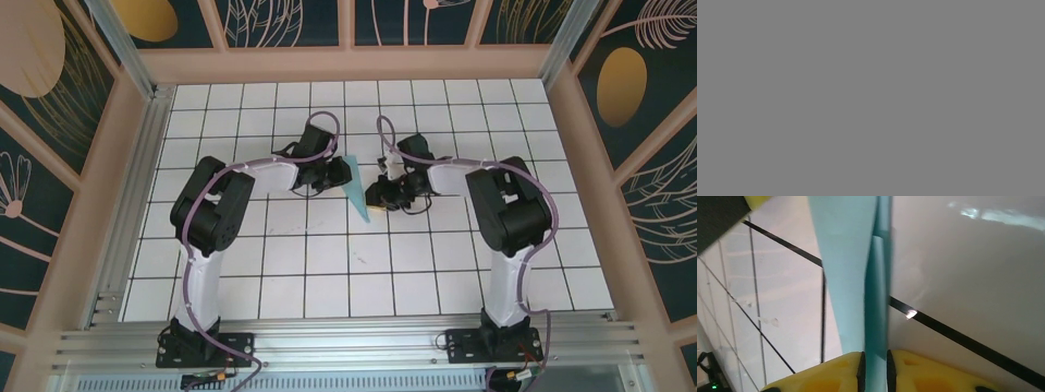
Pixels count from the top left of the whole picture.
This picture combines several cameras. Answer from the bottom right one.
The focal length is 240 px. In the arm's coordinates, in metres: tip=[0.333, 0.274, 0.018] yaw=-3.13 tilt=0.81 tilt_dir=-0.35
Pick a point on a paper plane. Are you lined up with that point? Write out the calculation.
Paper plane: pixel (845, 238)
Where the gripper would land if it went straight down: (885, 357)
Error right in the image ≈ -0.022 m
Error up in the image ≈ 0.048 m
Image right, in the arm's axes = (cos(yaw), sin(yaw)) = (cos(-3.13), sin(-3.13)) = (-1.000, -0.012)
Image up, in the arm's axes = (-sin(yaw), cos(yaw)) = (0.012, -1.000)
Move = error right × image right + error up × image up = -0.022 × (-1.000, -0.012) + 0.048 × (0.012, -1.000) = (0.023, -0.048) m
Goal = tip + move = (0.333, 0.274) + (0.023, -0.048) = (0.356, 0.226) m
Distance to move = √(0.023² + (-0.048)²) = 0.053 m
Lined up (within 0.02 m)? 0.053 ≥ 0.02, so no
